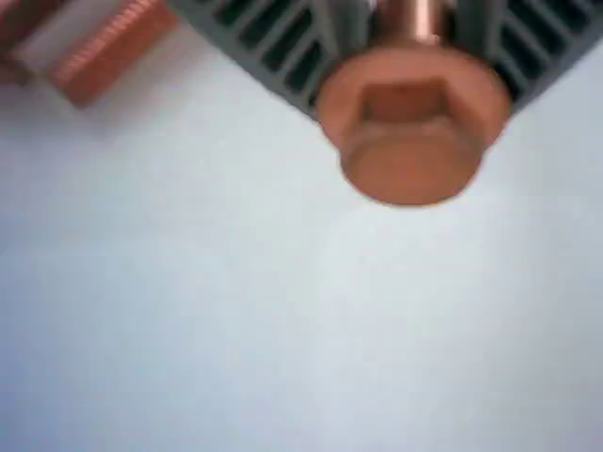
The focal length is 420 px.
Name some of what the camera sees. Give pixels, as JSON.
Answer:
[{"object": "copper bolt", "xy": [412, 133]}]

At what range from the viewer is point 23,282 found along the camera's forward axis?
0.686 feet
